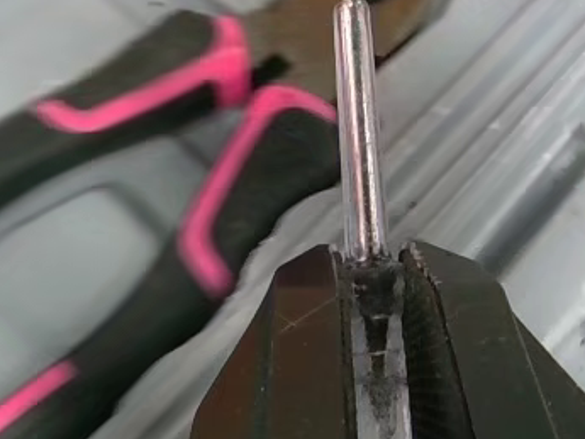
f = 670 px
Operator: What's the distance to point x=567, y=161 from the camera position?
a) 9.1 cm
b) 13.9 cm
Robot: b
Operator: In the actual world, point x=63, y=104 is how far from point x=567, y=161?
a) 5.1 cm
b) 10.3 cm
Robot: b
Operator: Point x=494, y=36 and point x=139, y=411: distance?
a) 10.7 cm
b) 36.7 cm
c) 68.1 cm
d) 19.8 cm
Robot: a
Operator: Between point x=100, y=261 and point x=531, y=224, how far is it?
a) 15.5 cm
b) 8.4 cm
c) 28.7 cm
Robot: b
Operator: How far from the camera would you say point x=531, y=224 is?
a) 13.2 cm
b) 6.9 cm
Robot: a
Operator: Give me the depth of point x=27, y=117.
a) 13.0 cm
b) 6.0 cm
Robot: a
Operator: distance from camera to point x=100, y=261?
a) 7.1 cm
b) 4.0 cm
c) 22.1 cm
d) 12.5 cm
Robot: d
